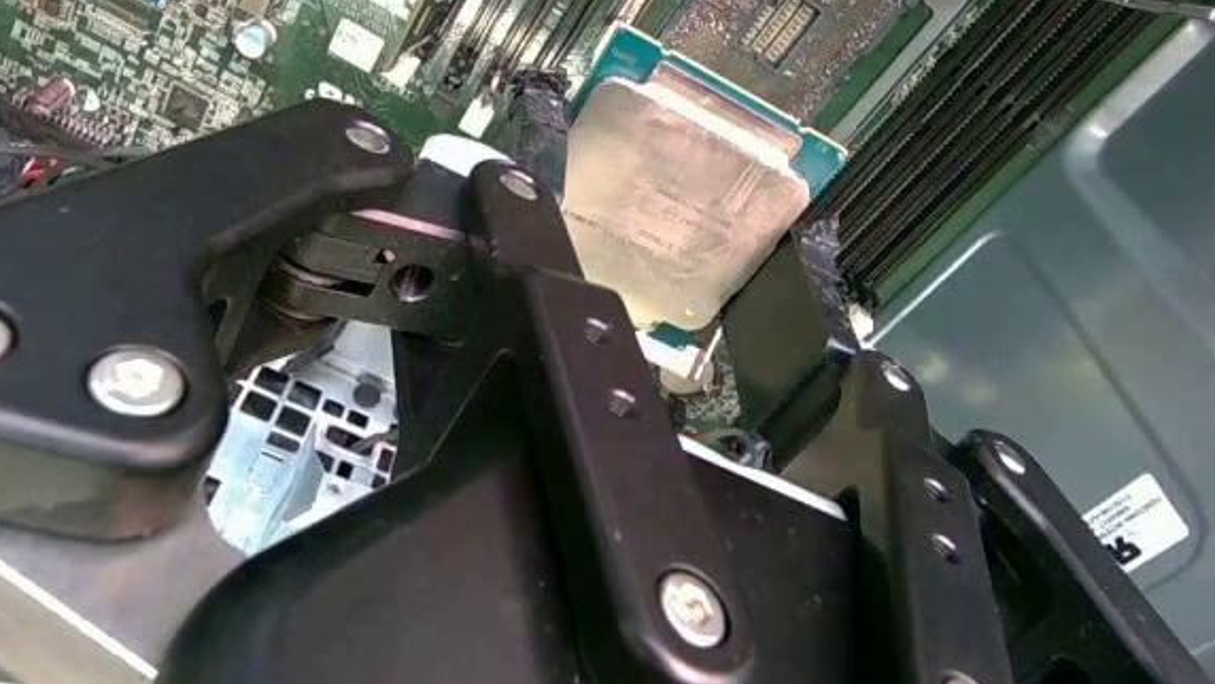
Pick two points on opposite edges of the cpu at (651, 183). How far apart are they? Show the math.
True size ≈ 4.2 cm
Edge pixels: (567, 135), (769, 252)
Apparent size = √((769 − 567)² + (252 − 135)²) = 233 px
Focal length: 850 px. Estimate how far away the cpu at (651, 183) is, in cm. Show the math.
Distance from the camera = focal length × true size / apparent size = 850 × 4.2 / 233 = 15.3 cm
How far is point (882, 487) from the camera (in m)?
0.09
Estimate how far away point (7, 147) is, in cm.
24.9
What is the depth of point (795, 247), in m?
0.15
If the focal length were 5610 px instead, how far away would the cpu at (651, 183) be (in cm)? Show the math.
Distance from the camera = focal length × true size / apparent size = 5610 × 4.2 / 233 = 101.1 cm
